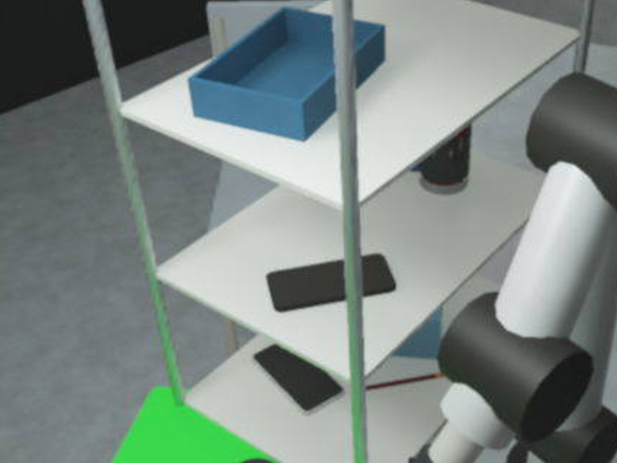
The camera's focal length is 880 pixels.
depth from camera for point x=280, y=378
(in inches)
49.2
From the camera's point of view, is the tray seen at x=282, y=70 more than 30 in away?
yes
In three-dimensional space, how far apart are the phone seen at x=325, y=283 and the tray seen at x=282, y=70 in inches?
10.0
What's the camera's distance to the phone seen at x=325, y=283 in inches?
41.5
